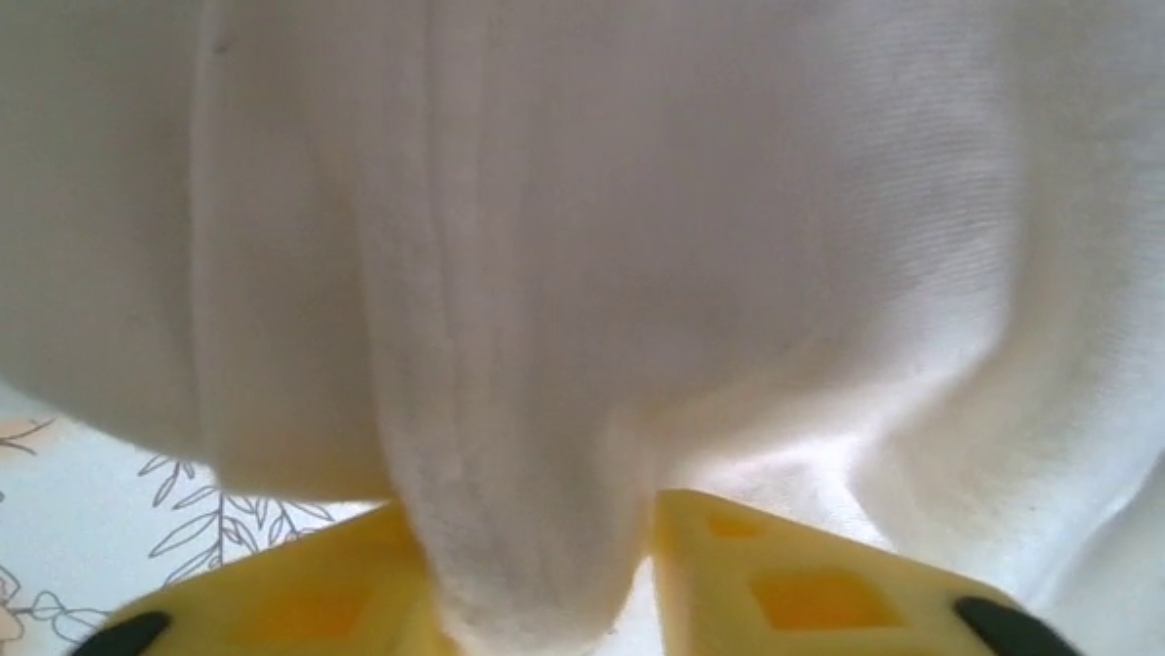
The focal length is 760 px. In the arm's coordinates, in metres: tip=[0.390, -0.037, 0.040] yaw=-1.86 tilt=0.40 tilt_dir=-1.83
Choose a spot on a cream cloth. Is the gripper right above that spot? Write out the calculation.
Cream cloth: pixel (660, 127)
Going straight down, the gripper lands at: (561, 523)
Error right in the picture ≈ 0.011 m
Error up in the picture ≈ 0.049 m
Picture right, in the arm's axes = (cos(yaw), sin(yaw)) = (cos(-1.86), sin(-1.86)) = (-0.285, -0.958)
Picture up, in the arm's axes = (-sin(yaw), cos(yaw)) = (0.958, -0.285)
Move = error right × picture right + error up × picture up = 0.011 × (-0.285, -0.958) + 0.049 × (0.958, -0.285) = (0.044, -0.025) m
New position = tip + move = (0.390, -0.037) + (0.044, -0.025) = (0.434, -0.062) m
Length of the move = √(0.044² + (-0.025)²) = 0.051 m
Lined up (within 0.02 m)? 0.051 ≥ 0.02, so no
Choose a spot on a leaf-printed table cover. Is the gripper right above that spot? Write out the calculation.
Leaf-printed table cover: pixel (53, 522)
Going straight down, the gripper lands at: (561, 523)
Error right in the picture ≈ -0.060 m
Error up in the picture ≈ -0.001 m
Picture right, in the arm's axes = (cos(yaw), sin(yaw)) = (cos(-1.86), sin(-1.86)) = (-0.285, -0.958)
Picture up, in the arm's axes = (-sin(yaw), cos(yaw)) = (0.958, -0.285)
Move = error right × picture right + error up × picture up = -0.060 × (-0.285, -0.958) + (-0.001) × (0.958, -0.285) = (0.016, 0.058) m
New position = tip + move = (0.390, -0.037) + (0.016, 0.058) = (0.406, 0.021) m
Length of the move = √(0.016² + 0.058²) = 0.060 m
Lined up (within 0.02 m)? 0.060 ≥ 0.02, so no
